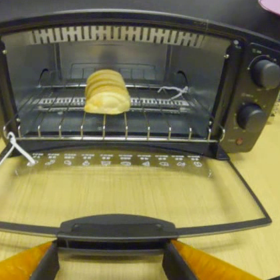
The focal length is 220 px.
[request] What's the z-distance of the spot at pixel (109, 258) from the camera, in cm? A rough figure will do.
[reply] 15 cm.
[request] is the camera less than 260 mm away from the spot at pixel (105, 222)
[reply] Yes.
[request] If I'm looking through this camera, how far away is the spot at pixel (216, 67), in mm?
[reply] 228 mm.
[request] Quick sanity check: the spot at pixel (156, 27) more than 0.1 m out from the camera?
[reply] Yes.
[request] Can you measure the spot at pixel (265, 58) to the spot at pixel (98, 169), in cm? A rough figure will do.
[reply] 23 cm.
